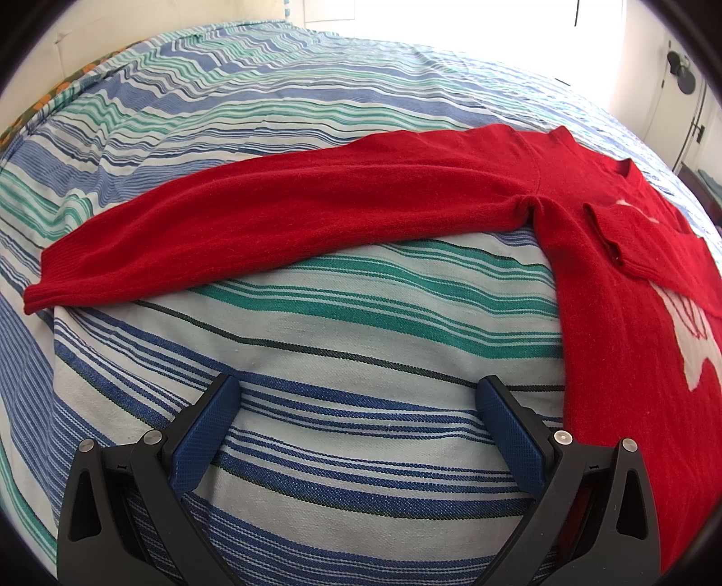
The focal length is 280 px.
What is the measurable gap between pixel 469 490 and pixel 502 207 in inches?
5.27

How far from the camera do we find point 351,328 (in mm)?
92

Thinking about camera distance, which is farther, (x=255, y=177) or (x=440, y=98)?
(x=440, y=98)

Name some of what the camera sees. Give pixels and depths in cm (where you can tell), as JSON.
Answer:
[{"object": "bedspread", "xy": [316, 315], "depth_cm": 9.5}, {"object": "sweater", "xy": [600, 288]}]

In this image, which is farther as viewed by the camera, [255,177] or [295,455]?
[255,177]

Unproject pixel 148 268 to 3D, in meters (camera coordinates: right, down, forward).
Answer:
(-0.097, -0.014, 0.102)

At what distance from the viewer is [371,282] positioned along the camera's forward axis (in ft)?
0.342

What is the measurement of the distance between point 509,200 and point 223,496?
184 mm

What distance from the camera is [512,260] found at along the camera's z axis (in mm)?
114

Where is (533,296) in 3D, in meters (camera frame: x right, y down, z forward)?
(0.074, -0.001, 0.102)

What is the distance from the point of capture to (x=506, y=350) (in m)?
0.088

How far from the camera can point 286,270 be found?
0.352 feet

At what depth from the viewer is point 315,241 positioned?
0.370ft

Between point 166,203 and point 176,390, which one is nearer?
point 176,390

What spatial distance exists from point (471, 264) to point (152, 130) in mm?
393

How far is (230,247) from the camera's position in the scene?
0.111 m

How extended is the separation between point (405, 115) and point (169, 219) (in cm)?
23.0

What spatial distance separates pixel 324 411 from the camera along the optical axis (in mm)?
76
